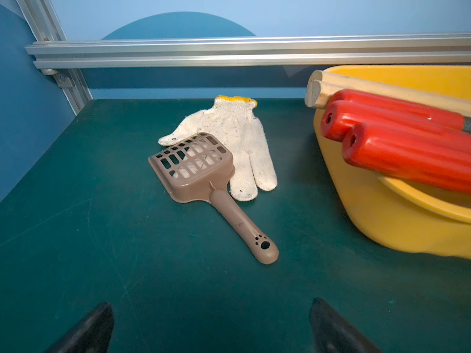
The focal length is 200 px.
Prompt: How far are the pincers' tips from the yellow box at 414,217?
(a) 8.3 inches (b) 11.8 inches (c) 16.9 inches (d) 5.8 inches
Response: (d) 5.8 inches

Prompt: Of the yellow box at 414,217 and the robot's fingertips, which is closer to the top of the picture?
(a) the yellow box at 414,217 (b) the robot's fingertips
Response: (a) the yellow box at 414,217

